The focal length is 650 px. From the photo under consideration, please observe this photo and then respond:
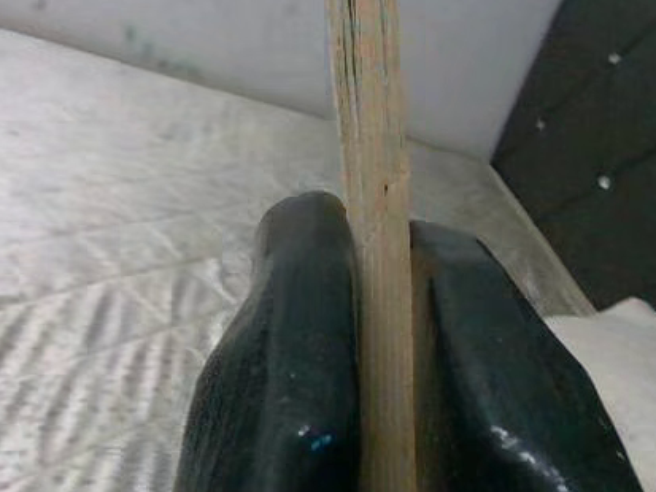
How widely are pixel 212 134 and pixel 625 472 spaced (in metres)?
1.109

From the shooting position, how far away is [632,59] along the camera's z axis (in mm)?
1025

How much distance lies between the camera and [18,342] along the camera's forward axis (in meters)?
0.599

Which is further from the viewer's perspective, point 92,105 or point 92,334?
point 92,105

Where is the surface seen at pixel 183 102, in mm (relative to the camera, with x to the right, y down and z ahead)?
(-272, -271, 1202)

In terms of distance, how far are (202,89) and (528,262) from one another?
2.341 ft

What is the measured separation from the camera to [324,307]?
0.066m

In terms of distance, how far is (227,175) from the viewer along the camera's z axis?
1003mm

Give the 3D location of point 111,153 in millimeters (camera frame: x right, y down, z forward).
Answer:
(-320, -138, 951)

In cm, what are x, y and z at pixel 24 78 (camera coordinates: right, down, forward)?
(-51.1, -28.2, 106.9)

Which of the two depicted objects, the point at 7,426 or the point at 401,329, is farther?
the point at 7,426

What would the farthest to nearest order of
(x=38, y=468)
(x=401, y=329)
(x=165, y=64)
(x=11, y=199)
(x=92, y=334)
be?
1. (x=165, y=64)
2. (x=11, y=199)
3. (x=92, y=334)
4. (x=38, y=468)
5. (x=401, y=329)

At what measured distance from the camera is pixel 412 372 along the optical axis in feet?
0.246

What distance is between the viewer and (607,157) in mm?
1042

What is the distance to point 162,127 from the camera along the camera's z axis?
3.535 ft

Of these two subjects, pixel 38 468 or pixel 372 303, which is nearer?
pixel 372 303

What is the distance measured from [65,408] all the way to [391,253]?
0.546 metres

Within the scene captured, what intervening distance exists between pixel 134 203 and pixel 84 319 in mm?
241

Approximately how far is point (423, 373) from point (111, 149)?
0.957m

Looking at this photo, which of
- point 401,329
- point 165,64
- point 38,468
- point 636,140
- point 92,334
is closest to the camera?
point 401,329

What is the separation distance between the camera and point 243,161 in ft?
3.500

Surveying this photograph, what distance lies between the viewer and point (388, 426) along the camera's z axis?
0.074 meters

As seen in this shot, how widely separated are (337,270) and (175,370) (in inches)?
23.28
